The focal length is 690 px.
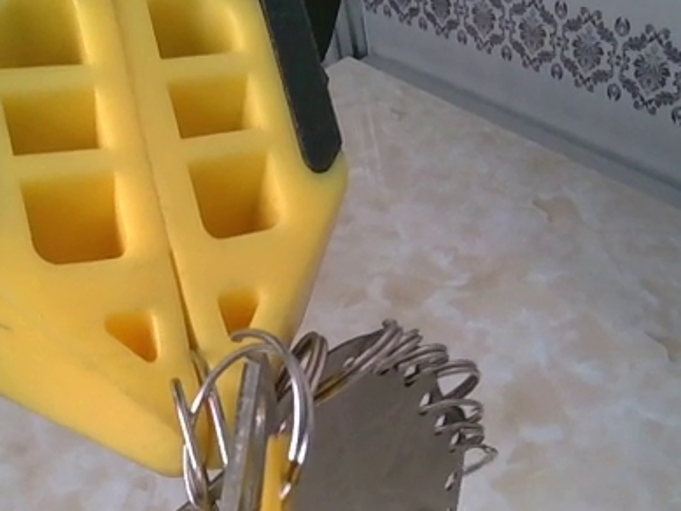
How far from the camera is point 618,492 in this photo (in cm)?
39.4

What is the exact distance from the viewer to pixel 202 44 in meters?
0.10

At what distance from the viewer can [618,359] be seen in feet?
1.52

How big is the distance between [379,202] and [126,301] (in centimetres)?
56.0

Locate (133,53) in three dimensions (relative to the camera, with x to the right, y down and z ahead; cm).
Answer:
(-2.6, -2.5, 8.5)

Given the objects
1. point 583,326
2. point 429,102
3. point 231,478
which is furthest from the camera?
point 429,102

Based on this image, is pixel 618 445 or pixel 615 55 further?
pixel 615 55

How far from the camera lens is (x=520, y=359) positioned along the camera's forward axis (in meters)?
0.47

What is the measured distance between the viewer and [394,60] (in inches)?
33.04

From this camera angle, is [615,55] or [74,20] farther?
[615,55]

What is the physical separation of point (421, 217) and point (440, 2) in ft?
0.85

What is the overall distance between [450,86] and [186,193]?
720 millimetres

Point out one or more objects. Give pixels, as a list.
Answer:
- keyring (401,455)

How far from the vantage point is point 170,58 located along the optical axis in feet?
0.28

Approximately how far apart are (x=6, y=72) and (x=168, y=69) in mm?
19

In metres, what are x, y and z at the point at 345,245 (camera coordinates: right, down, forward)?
(0.003, -0.007, 0.593)

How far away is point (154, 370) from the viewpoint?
7.5 centimetres

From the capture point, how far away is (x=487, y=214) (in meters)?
0.59
